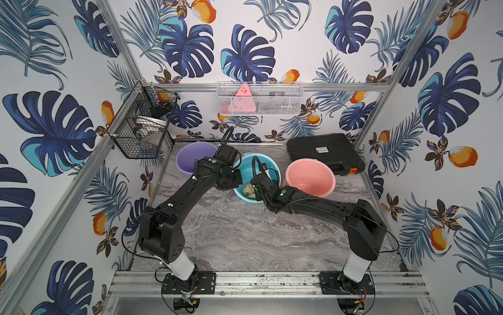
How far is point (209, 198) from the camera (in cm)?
100.2
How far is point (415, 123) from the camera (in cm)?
81.5
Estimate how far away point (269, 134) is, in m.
1.227
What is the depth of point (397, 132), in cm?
91.6
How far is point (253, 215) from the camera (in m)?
0.941
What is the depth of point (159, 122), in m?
0.836
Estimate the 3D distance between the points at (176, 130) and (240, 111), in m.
0.530
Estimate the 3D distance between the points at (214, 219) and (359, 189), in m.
0.771
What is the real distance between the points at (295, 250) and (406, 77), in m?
0.910
